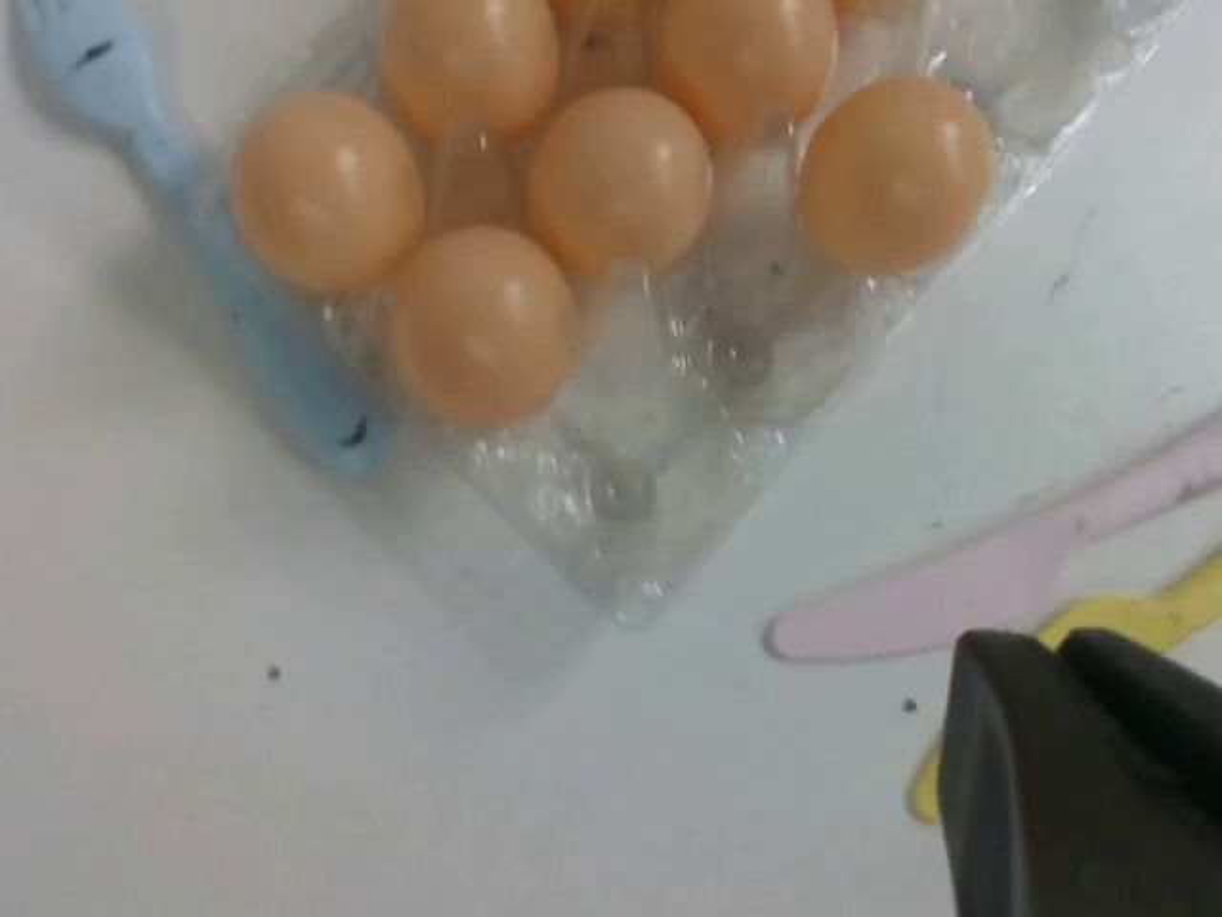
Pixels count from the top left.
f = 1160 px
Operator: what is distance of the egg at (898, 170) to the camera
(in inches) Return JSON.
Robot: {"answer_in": 10.7}
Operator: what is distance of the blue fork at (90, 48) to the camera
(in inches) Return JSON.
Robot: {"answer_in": 12.7}
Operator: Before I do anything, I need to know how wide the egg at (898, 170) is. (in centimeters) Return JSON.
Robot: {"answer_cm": 4.6}
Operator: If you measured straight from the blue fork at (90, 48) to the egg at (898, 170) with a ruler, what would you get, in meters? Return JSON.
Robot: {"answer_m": 0.222}
